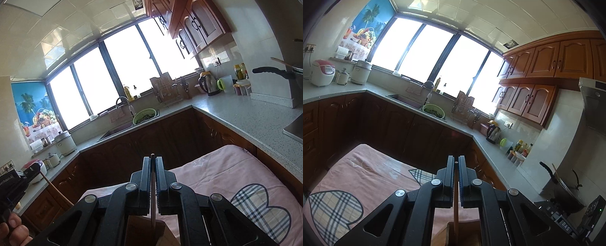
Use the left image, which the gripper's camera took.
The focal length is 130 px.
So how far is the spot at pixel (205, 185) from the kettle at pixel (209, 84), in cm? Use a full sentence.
The spot at pixel (205, 185) and the kettle at pixel (209, 84) sit about 108.3 centimetres from each other.
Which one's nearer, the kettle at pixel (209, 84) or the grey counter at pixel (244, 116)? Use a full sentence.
Between the kettle at pixel (209, 84) and the grey counter at pixel (244, 116), the one closer to the camera is the grey counter.
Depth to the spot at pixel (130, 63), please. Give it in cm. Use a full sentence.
The z-distance from the camera to the spot at pixel (130, 63) is 170.8 centimetres.
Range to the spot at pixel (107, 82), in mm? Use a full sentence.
The camera sees the spot at pixel (107, 82) at a depth of 1781 millimetres.
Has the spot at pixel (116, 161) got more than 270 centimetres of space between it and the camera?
no
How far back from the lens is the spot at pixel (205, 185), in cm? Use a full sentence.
The estimated depth of the spot at pixel (205, 185) from the camera is 33.0 centimetres.
